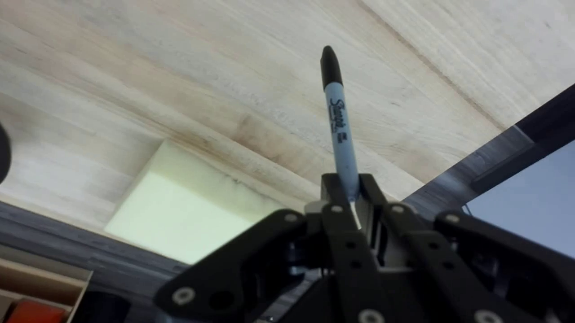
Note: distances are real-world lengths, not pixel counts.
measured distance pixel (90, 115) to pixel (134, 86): 70 millimeters
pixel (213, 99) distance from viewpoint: 348 millimeters
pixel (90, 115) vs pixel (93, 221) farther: pixel (93, 221)
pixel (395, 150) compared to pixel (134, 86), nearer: pixel (134, 86)
